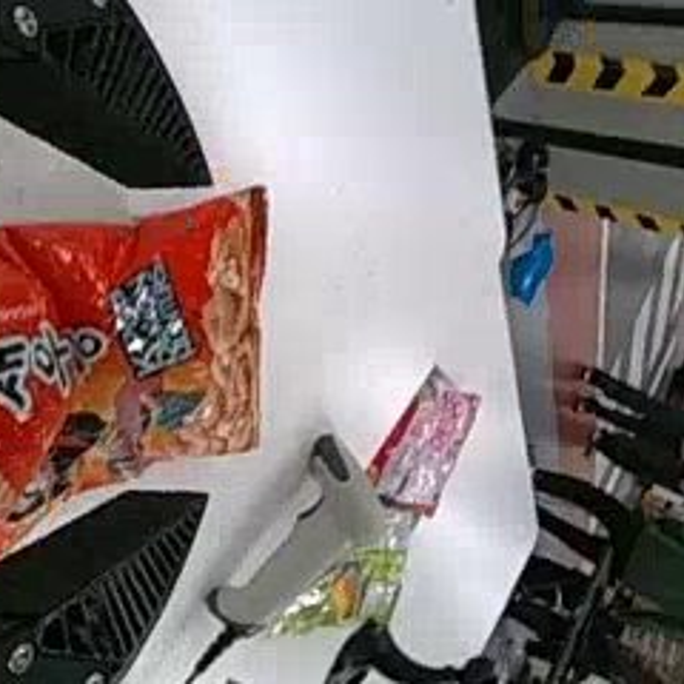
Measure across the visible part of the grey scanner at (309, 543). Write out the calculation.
Physical size ~ 14.3 cm
Edge pixels: (248, 632), (360, 471)
Apparent size = sqrt((360 - 248)**2 + (632 - 471)**2) = 196 px
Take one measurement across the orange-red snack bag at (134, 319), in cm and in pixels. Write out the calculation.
Physical size ~ 11.6 cm
Edge pixels: (120, 226), (155, 460)
Apparent size = sqrt((155 - 120)**2 + (460 - 226)**2) = 237 px
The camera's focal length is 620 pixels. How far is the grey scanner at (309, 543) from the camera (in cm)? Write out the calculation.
Depth = focal length * physical size / apparent size = 620 * 14.3 / 196 = 45.2 cm
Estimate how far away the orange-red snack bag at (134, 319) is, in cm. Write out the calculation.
Depth = focal length * physical size / apparent size = 620 * 11.6 / 237 = 30.3 cm
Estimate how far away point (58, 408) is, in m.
0.256
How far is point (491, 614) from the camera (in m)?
1.506
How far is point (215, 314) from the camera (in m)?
0.310
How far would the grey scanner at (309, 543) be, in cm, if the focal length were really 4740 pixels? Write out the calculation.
Depth = focal length * physical size / apparent size = 4740 * 14.3 / 196 = 345.8 cm
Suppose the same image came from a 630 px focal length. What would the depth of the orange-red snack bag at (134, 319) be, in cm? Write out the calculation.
Depth = focal length * physical size / apparent size = 630 * 11.6 / 237 = 30.8 cm
